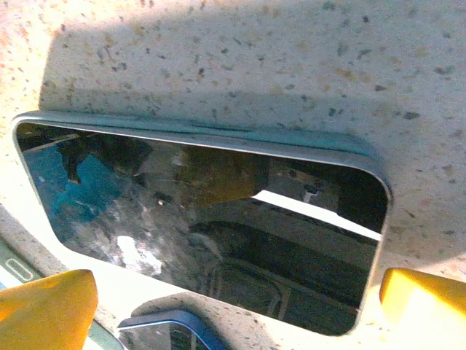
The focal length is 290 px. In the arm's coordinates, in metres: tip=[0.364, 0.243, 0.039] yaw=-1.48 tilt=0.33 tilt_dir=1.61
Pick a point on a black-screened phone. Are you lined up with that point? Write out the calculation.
Black-screened phone: pixel (204, 227)
Spot straight below the gripper: (249, 257)
Error right in the picture ≈ -0.017 m
Error up in the picture ≈ 0.010 m
Picture right, in the arm's axes = (cos(yaw), sin(yaw)) = (cos(-1.48), sin(-1.48)) = (0.091, -0.996)
Picture up, in the arm's axes = (-sin(yaw), cos(yaw)) = (0.996, 0.091)
Move = error right × picture right + error up × picture up = -0.017 × (0.091, -0.996) + 0.010 × (0.996, 0.091) = (0.008, 0.018) m
Target = tip + move = (0.364, 0.243) + (0.008, 0.018) = (0.372, 0.261) m
Length of the move = √(0.008² + 0.018²) = 0.01970 m
Lined up (within 0.02 m)? 0.01970 < 0.02, so yes
